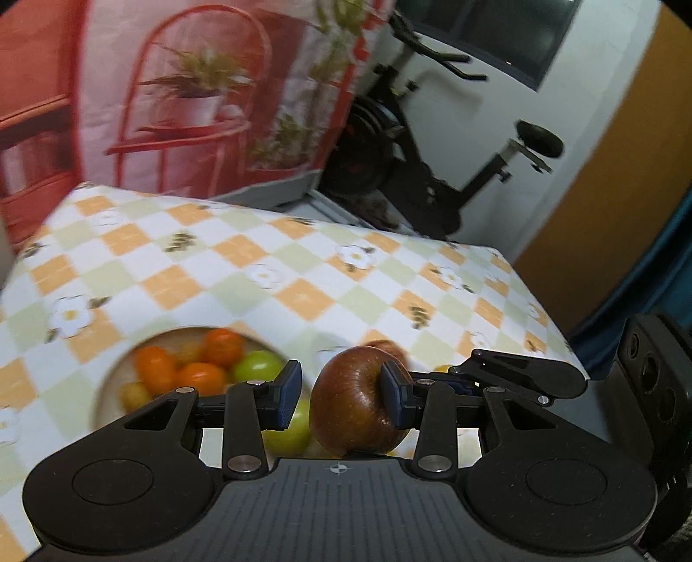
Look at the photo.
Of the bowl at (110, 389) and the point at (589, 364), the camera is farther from the point at (589, 364).
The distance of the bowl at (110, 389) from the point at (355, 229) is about 44.1 cm.
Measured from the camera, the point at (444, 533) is 4.1 cm away.
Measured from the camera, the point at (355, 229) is 54.4 cm away.
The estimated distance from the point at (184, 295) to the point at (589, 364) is 108.8 cm.
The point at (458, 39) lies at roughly 117.4 cm from the camera.
